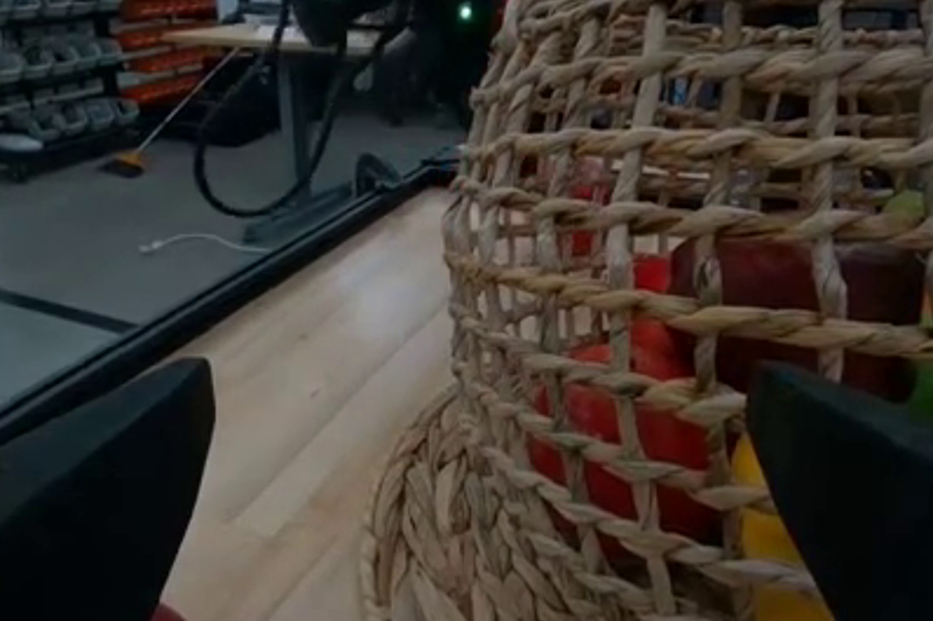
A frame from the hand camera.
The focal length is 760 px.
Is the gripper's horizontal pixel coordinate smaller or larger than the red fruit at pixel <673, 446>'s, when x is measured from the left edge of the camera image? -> Smaller
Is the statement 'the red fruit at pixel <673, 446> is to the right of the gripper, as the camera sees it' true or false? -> True
